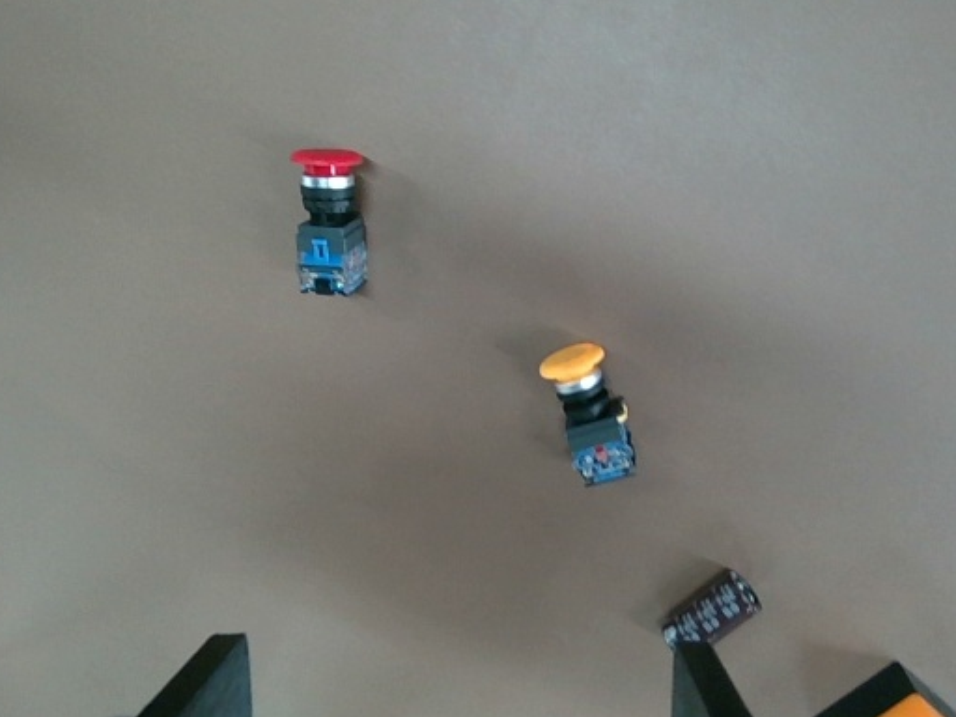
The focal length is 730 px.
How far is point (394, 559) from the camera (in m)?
0.504
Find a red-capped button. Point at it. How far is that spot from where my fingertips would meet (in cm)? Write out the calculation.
Where the fingertips would meet: pixel (468, 658), depth ≈ 16.4 cm
Red-capped button: pixel (322, 163), depth ≈ 38.1 cm
Forward = object depth − fingertip depth = 38.1 − 16.4 = 21.7 cm
Right of the fingertips ≈ -9.2 cm
Down from the fingertips ≈ -18.2 cm
Straight-line distance = √(forward² + right² + down²) = √(21.7² + (-9.2)² + (-18.2)²) = 29.8 cm
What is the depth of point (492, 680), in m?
0.529
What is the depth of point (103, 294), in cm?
46.4
